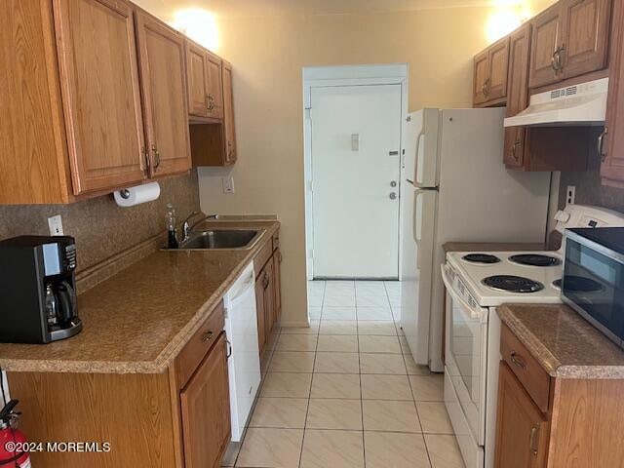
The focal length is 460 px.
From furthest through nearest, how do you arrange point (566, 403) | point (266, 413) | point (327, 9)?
point (327, 9) > point (266, 413) > point (566, 403)

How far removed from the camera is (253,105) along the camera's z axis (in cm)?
349

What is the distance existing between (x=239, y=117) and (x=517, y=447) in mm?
2829

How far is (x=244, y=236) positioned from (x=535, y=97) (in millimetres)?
1999

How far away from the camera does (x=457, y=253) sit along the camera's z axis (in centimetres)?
254

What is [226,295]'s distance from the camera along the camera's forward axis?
6.79 feet

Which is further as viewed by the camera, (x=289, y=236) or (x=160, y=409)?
(x=289, y=236)

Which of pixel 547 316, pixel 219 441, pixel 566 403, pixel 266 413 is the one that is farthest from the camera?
pixel 266 413

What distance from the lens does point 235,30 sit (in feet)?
11.1

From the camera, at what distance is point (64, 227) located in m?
1.90

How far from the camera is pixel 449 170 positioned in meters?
2.71

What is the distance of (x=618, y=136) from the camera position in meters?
1.54

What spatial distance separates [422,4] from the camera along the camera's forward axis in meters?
3.11

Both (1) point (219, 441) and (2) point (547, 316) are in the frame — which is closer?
(2) point (547, 316)

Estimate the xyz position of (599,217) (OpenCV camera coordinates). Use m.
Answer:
(1.30, -0.07, 2.07)

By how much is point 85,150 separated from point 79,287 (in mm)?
722

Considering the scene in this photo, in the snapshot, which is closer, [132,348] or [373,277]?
[132,348]

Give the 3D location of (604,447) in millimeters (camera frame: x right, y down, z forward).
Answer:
(892, 651, 1393)

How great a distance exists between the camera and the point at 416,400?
2.71m

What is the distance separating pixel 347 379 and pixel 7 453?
79.1 inches

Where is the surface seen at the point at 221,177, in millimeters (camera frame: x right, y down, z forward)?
(-714, -444, 3607)

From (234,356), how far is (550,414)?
1346mm

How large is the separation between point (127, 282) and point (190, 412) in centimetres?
77
